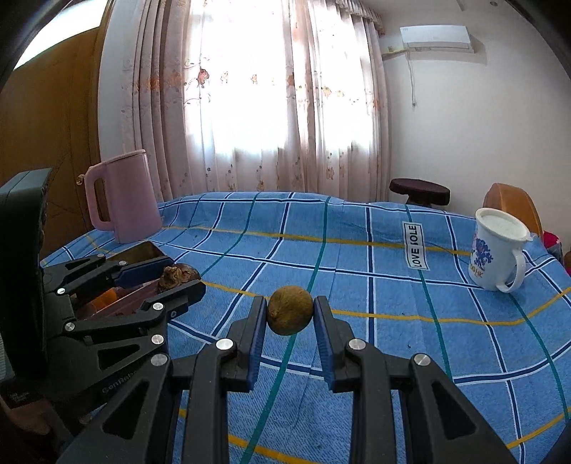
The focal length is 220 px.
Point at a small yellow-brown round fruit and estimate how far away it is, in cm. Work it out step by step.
Position in the image: (290, 314)
Opposite edges: (290, 285), (290, 335)
Size in the image = 335 - 285 = 50 px
True size ≈ 2.7 cm
Distance from the camera = focal length · true size / size in the image = 220 · 2.7 / 50 = 11.9 cm
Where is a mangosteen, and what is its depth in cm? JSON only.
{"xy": [178, 277], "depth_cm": 15.4}
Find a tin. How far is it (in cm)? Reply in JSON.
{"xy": [139, 254], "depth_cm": 31.1}
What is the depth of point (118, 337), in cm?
8.6
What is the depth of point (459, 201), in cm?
171.0
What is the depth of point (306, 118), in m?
1.34
